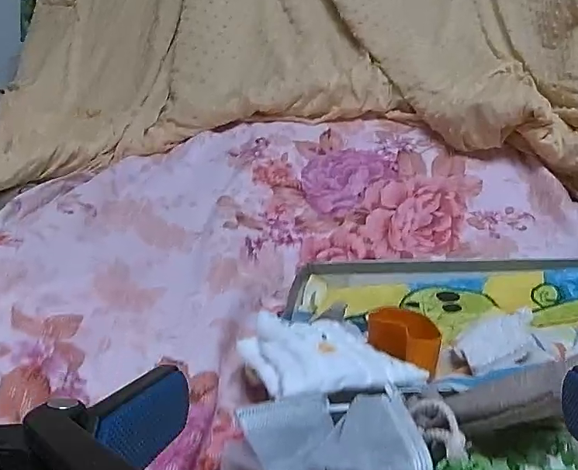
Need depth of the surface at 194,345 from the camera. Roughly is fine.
Roughly 48 cm

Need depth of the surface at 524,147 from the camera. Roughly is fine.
Roughly 80 cm

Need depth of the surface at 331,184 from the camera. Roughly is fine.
Roughly 79 cm

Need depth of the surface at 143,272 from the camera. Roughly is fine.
Roughly 58 cm

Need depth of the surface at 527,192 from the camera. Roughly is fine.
Roughly 79 cm

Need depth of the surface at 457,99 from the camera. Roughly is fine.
Roughly 80 cm

